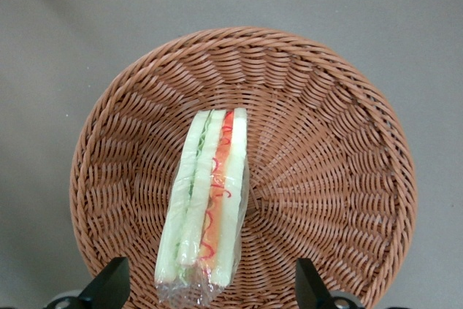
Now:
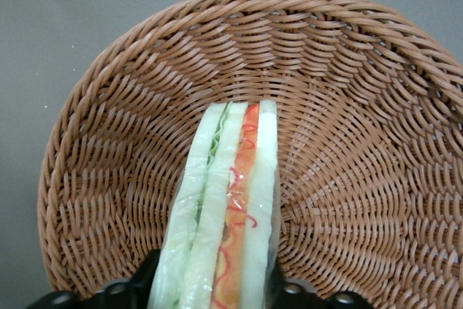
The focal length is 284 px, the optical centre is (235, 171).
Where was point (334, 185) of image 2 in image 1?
[293, 170]
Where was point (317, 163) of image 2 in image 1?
[279, 154]
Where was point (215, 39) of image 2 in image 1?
[200, 64]
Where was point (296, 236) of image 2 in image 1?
[265, 210]
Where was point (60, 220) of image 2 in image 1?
[86, 202]
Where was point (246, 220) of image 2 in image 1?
[223, 192]
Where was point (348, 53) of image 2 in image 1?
[296, 73]
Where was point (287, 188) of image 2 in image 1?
[257, 173]
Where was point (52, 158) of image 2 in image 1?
[80, 155]
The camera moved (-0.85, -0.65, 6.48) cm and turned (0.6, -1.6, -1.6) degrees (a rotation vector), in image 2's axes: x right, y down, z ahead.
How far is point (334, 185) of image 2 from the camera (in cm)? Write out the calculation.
In image 1: (293, 170)
Lens distortion: small
Without the rotation = (293, 170) rotated by (-0.6, 1.6, 1.6) degrees = (301, 175)
Shift in x = 301 - 334 = -33 px
Pixels from centre = 301 - 235 = 66 px
Depth = (focal length · move right - pixels from centre · move ahead) / shift = (284 · (-0.85) - 66 · 6.48) / (-33) = (-241.4 - 427.68) / (-33) = -669.08 / (-33) = 20.3 cm
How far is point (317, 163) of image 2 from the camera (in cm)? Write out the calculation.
In image 1: (279, 154)
Lens distortion: small
Without the rotation = (279, 154) rotated by (-0.6, 1.6, 1.6) degrees = (288, 158)
Shift in x = 288 - 317 = -29 px
Pixels from centre = 288 - 235 = 53 px
Depth = (focal length · move right - pixels from centre · move ahead) / shift = (284 · (-0.85) - 53 · 6.48) / (-29) = (-241.4 - 343.44) / (-29) = -584.84 / (-29) = 20.2 cm
